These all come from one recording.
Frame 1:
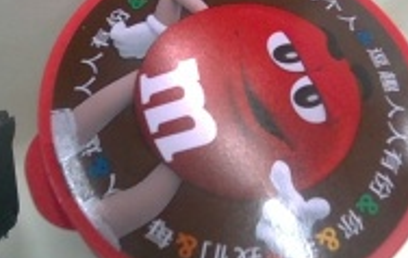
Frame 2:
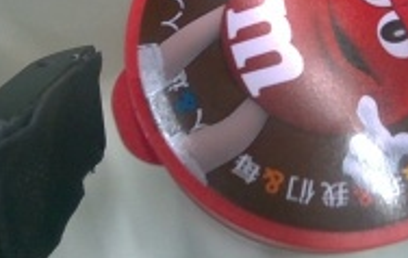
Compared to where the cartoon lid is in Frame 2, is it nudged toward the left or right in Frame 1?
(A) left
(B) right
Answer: (A)
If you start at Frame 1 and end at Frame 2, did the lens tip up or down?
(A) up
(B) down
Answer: (B)
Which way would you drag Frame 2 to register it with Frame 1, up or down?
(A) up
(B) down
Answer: (B)
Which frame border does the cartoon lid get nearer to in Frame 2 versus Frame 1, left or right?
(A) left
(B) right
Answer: (B)
